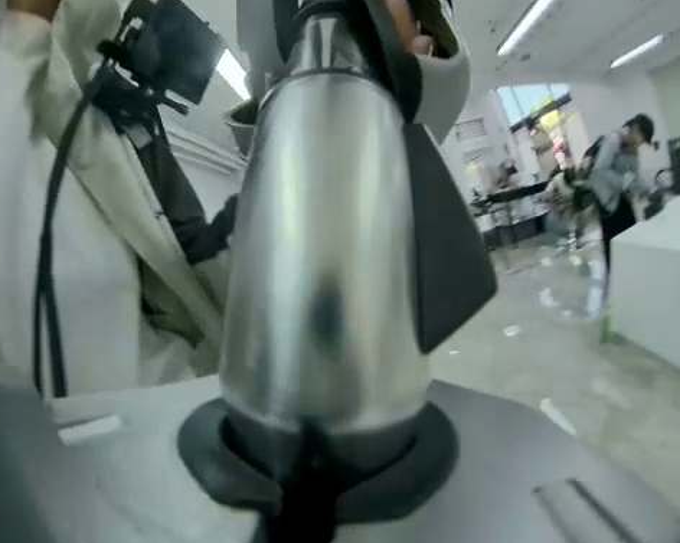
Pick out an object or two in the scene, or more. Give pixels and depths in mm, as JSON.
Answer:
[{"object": "bright metal wand", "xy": [323, 242], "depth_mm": 55}]

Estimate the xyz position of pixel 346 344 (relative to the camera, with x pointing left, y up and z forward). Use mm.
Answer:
(-2, -19, 55)

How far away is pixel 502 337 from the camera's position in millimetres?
1282

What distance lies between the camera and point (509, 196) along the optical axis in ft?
8.552

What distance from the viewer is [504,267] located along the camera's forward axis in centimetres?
233.0

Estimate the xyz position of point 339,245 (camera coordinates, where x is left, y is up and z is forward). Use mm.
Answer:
(0, 7, 55)

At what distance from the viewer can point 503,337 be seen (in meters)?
1.278

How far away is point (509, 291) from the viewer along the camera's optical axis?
179.1 centimetres

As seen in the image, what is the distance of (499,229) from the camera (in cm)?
303.8

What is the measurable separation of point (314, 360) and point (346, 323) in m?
0.013

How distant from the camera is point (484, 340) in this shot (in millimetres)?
1334

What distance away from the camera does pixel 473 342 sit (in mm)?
1364
